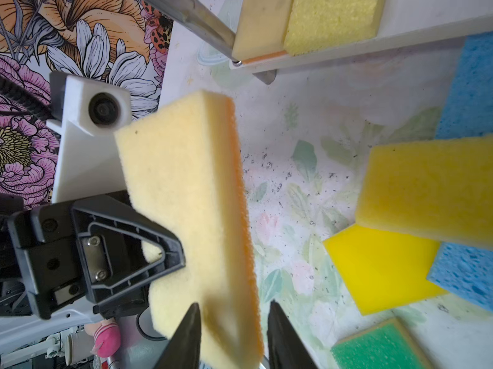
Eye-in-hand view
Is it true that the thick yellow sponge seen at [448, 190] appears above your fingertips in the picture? Yes.
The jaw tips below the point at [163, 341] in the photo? No.
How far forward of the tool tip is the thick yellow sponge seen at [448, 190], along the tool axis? 68 millimeters.
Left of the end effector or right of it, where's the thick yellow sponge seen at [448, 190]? Right.
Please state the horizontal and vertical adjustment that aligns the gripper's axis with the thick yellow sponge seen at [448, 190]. Right 147 millimeters; up 25 millimeters.
